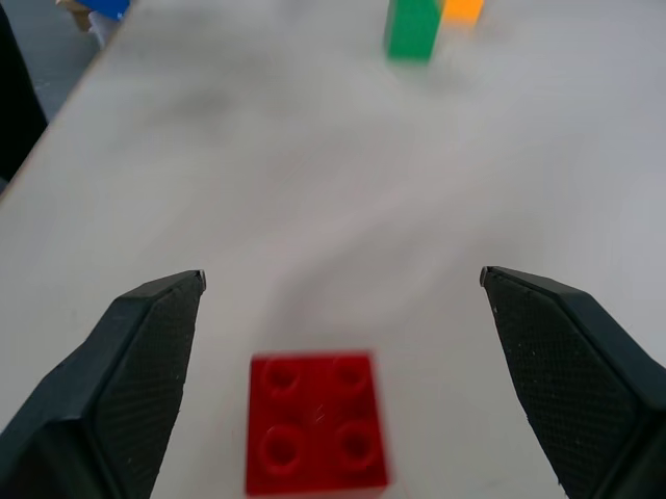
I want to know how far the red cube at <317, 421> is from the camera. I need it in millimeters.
About 102 millimeters
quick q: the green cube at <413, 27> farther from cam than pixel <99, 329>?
Yes
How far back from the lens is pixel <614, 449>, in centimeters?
About 6.0 centimeters
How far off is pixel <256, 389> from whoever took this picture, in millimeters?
About 108 millimeters
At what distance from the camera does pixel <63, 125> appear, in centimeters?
About 23.4 centimeters
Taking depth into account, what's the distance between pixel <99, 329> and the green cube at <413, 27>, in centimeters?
About 29.2 centimeters
